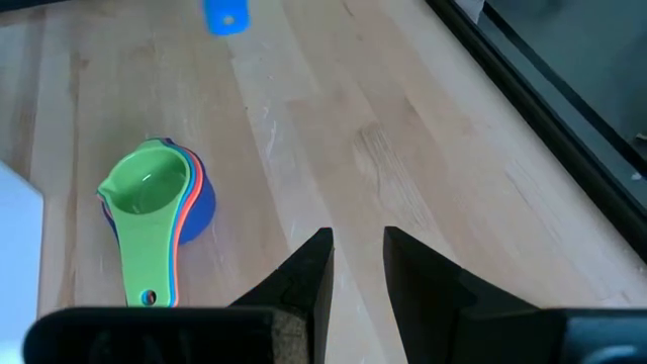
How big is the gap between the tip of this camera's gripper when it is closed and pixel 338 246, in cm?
19.9

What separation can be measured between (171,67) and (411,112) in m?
0.312

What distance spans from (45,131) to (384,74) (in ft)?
1.330

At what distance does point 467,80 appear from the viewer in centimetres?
40.8

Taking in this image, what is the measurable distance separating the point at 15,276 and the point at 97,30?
0.361 m

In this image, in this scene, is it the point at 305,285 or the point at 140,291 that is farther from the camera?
the point at 140,291

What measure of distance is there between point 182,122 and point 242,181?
0.111 meters

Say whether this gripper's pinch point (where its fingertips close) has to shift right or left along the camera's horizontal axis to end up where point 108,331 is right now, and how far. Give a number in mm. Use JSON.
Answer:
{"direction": "left", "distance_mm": 34}

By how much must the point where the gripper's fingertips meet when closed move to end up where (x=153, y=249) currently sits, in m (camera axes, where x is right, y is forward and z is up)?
(-0.138, 0.133, -0.030)

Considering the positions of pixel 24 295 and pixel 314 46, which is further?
pixel 314 46

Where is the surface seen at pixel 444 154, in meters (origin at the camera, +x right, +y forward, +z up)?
(0.129, 0.354, 0.033)

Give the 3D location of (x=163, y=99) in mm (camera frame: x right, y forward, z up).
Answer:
(-196, 396, 103)

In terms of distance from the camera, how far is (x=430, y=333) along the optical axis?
2.71 inches

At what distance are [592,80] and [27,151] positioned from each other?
2038mm

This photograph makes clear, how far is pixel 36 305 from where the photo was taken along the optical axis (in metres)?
0.277

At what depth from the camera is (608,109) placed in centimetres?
144.2

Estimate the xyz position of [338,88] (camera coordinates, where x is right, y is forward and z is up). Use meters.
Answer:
(0.017, 0.403, 0.118)

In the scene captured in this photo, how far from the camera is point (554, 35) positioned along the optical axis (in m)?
1.698

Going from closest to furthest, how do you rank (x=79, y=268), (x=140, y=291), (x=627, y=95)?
(x=140, y=291) → (x=79, y=268) → (x=627, y=95)

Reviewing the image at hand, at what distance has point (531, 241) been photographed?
30.5cm

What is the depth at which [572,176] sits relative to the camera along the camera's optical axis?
0.338 meters

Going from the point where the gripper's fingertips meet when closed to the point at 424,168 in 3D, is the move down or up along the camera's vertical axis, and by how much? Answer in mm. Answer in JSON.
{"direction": "up", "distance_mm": 35}

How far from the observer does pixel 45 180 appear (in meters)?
0.340

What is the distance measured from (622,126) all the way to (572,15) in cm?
78.6

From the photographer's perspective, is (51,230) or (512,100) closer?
(51,230)

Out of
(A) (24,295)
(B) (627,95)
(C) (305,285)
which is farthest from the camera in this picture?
(B) (627,95)

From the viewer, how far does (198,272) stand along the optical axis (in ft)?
0.961
